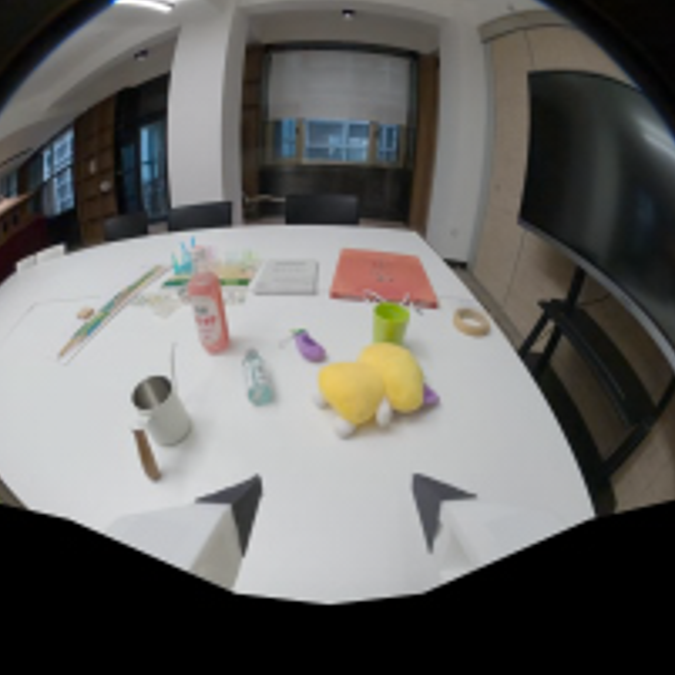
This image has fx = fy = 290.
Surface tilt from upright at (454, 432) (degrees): 90 degrees
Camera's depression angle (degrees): 36 degrees
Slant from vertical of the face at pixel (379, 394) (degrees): 36 degrees
